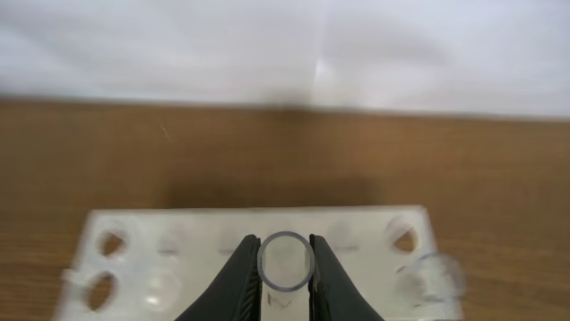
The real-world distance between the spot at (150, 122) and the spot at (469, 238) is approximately 31.7 centimetres.
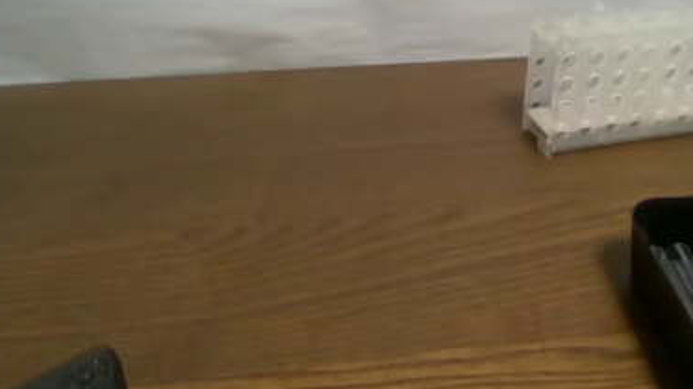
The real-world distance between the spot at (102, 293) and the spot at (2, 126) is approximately 27.1 centimetres.
